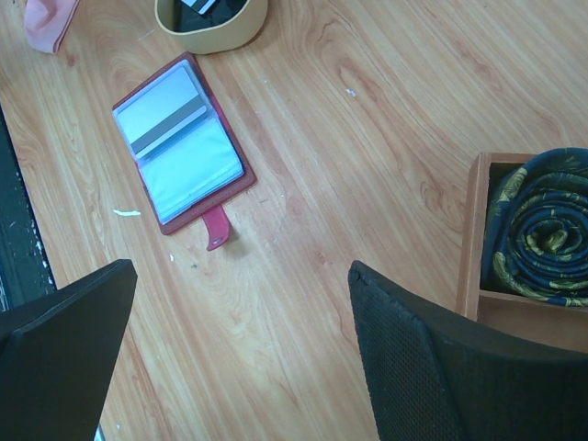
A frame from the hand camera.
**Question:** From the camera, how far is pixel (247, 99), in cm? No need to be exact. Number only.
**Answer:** 37

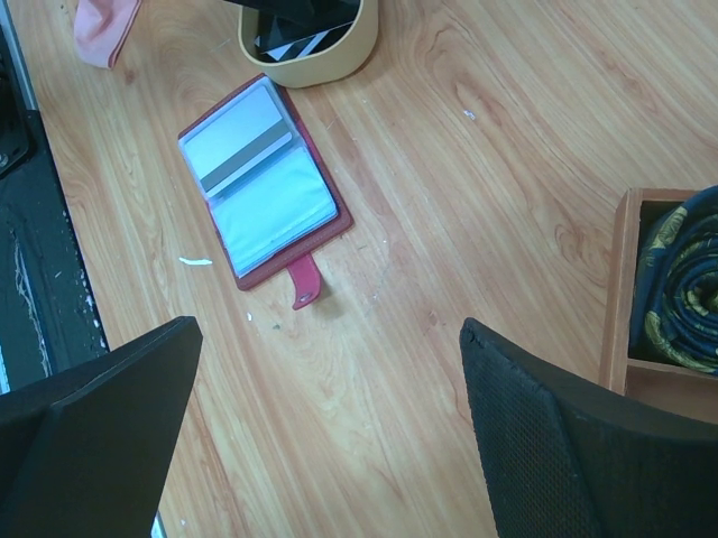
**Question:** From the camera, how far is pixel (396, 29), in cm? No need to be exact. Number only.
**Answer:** 37

